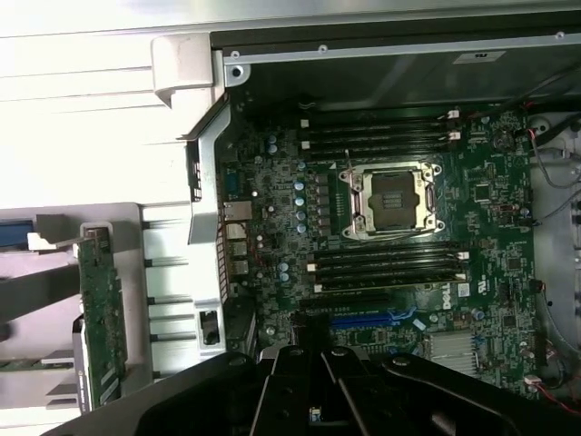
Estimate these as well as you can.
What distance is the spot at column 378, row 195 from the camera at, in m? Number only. 0.349
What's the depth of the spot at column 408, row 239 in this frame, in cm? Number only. 35.2
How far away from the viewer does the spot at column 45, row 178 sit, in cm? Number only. 36.6
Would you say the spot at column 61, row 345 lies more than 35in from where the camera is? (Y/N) N
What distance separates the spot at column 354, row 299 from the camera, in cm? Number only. 35.2
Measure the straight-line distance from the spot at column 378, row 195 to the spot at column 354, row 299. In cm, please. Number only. 10.4
